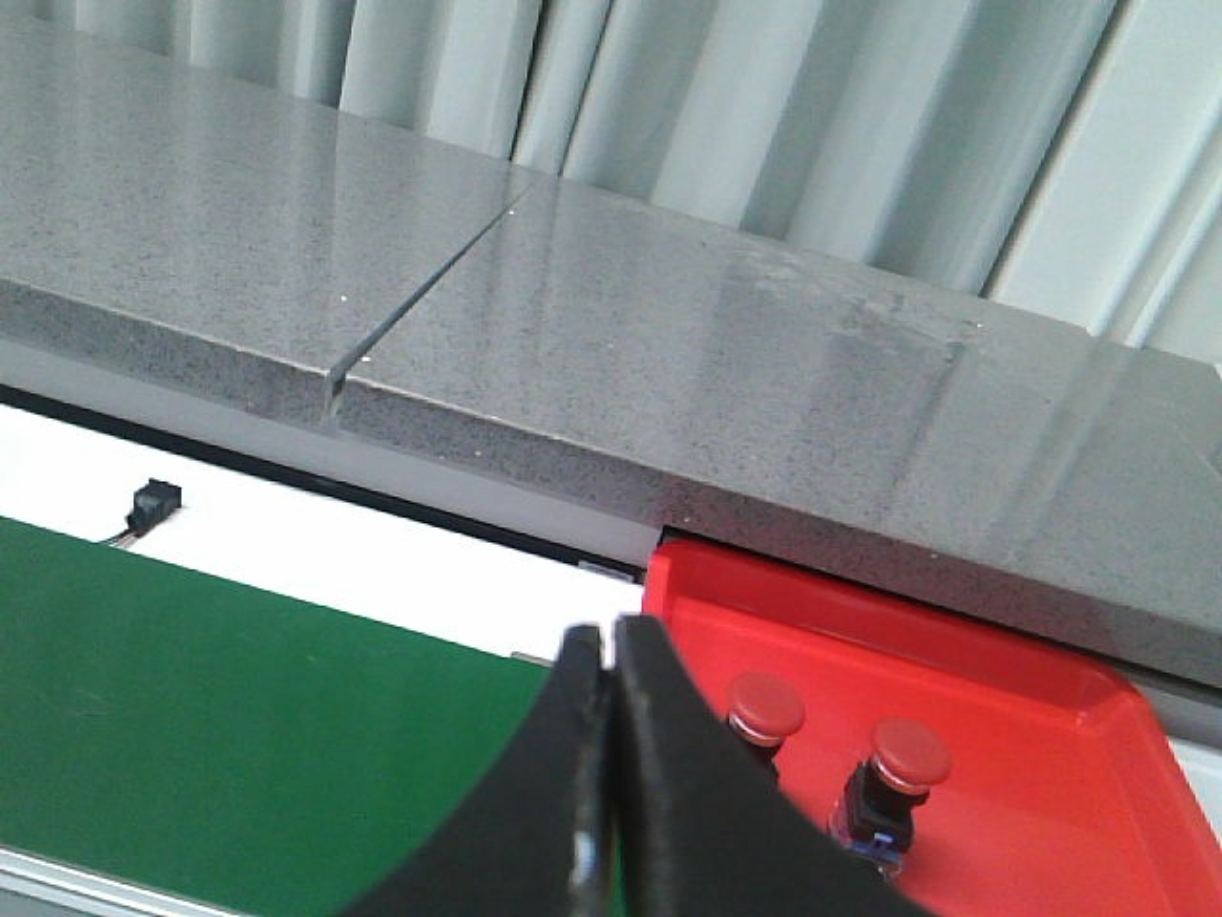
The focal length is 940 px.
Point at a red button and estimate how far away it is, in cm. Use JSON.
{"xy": [766, 705], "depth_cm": 43.5}
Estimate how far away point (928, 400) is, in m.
0.778
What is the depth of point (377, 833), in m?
0.343
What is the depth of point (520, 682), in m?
0.423
